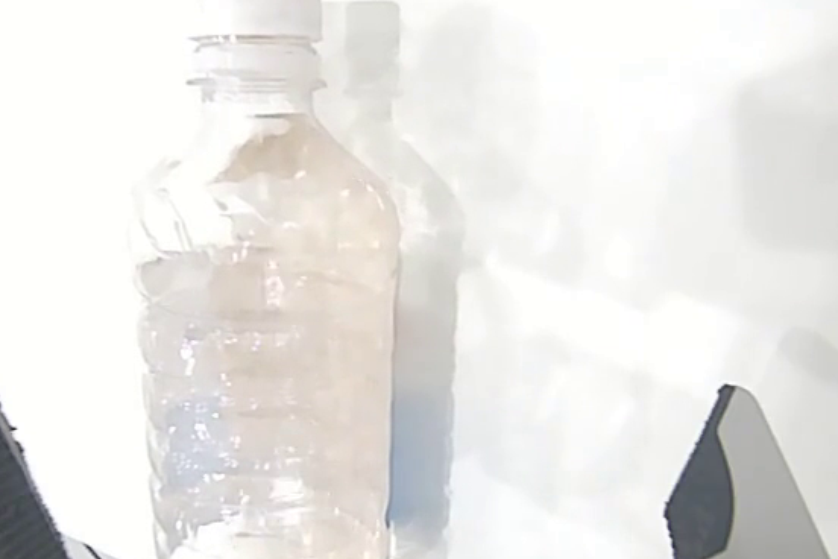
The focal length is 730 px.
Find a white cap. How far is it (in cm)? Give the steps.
Position in the image: (245, 6)
Opposite edges: (198, 7), (321, 10)
Size in pixels = √((321 - 198)² + (10 - 7)²) = 123 px
Actual size ≈ 2.6 cm
Distance from the camera = focal length × actual size / size in pixels = 730 × 2.6 / 123 = 15.4 cm
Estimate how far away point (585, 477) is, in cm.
18.8
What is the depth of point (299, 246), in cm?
16.1
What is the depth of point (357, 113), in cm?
18.7
